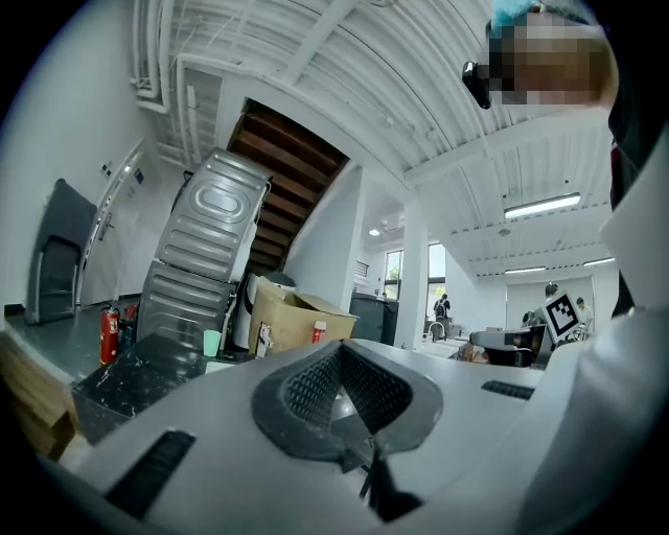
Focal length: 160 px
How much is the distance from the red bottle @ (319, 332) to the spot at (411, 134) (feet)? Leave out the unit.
6.7
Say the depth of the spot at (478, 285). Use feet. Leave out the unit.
15.0
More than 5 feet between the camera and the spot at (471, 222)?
yes
